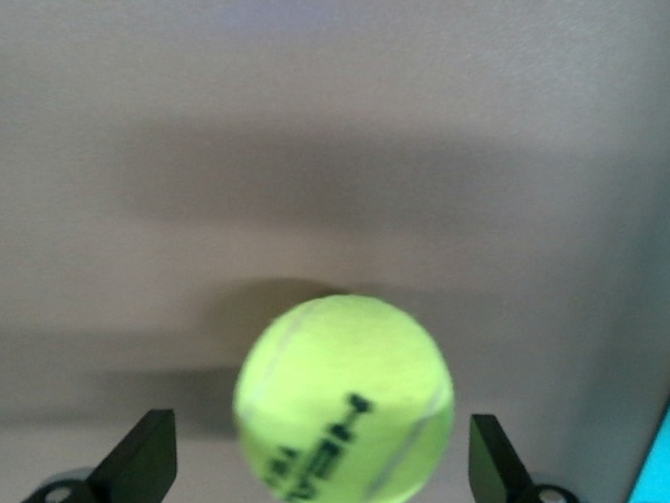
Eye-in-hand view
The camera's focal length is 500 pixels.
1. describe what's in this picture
A yellow-green tennis ball with dark lettering sits between two black gripper fingers over a plain grayish surface, with a bit of bright blue in the lower right corner.
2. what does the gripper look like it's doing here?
It looks like it's picking up or releasing a ball, with a finger on either side of it.
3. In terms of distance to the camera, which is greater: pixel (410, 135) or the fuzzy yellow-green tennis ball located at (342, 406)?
Pixel (410, 135).
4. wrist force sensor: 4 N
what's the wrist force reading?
4 N
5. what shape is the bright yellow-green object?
It's round, like a sphere.
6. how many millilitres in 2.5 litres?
2.5 litres is 2500 millilitres.
